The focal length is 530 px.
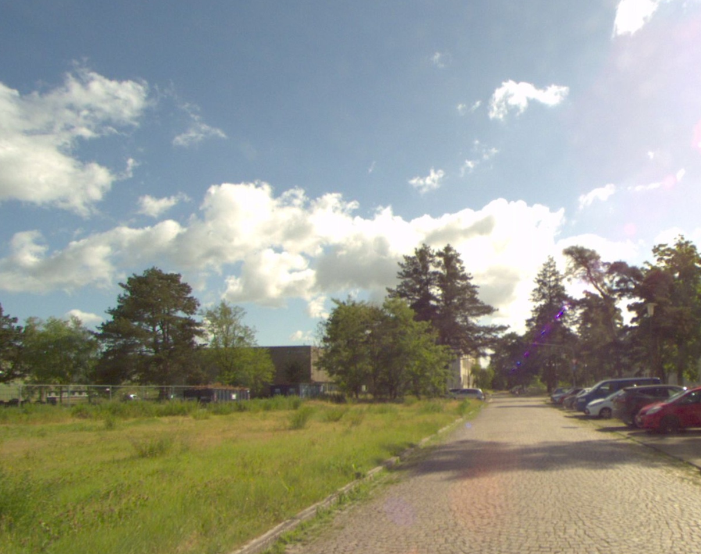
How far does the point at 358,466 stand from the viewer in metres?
9.97

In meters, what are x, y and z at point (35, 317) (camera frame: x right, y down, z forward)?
(-43.34, 7.16, 93.60)

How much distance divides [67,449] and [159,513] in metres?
11.9

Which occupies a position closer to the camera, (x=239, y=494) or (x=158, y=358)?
(x=239, y=494)

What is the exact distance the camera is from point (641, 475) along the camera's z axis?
8581mm

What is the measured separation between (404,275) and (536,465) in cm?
6258

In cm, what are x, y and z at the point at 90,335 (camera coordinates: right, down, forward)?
(-3501, 940, 8897)

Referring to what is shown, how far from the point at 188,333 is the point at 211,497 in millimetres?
78937

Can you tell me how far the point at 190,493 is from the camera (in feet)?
28.1

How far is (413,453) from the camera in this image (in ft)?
42.3

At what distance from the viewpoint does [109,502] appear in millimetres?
8060

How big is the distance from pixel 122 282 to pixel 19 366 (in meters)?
22.3

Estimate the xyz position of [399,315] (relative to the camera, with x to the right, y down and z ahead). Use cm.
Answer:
(477, 340, 4924)

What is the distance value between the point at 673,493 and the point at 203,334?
84.1 m

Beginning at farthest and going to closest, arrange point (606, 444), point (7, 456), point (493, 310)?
point (493, 310)
point (7, 456)
point (606, 444)

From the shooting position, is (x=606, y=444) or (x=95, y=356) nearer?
(x=606, y=444)

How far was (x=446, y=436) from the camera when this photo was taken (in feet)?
58.1

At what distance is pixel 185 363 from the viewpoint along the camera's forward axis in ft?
264

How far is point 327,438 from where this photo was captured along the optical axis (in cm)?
1683

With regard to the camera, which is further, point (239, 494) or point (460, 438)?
point (460, 438)

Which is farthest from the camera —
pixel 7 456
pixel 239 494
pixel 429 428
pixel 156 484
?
pixel 429 428

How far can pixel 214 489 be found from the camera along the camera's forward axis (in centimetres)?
890

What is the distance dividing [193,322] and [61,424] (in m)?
54.3
